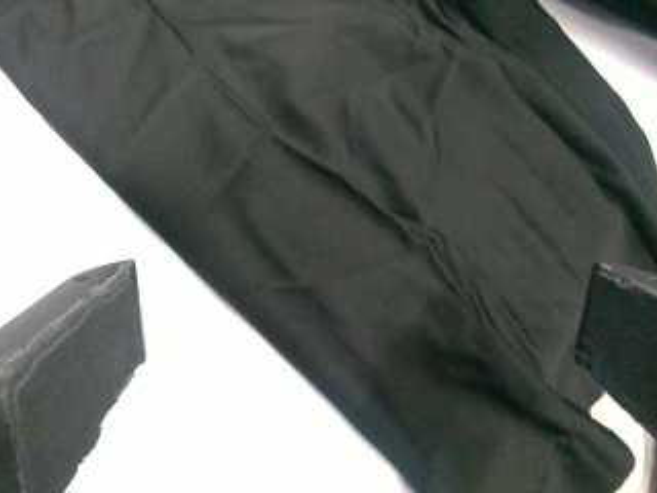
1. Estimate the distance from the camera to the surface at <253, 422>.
0.107 meters
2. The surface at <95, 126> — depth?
0.125 meters
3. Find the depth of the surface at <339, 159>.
0.141 meters
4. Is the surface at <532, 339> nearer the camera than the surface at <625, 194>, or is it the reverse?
the surface at <532, 339>
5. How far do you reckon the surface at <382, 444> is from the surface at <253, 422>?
0.034 meters
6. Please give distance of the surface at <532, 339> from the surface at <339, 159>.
0.082 meters
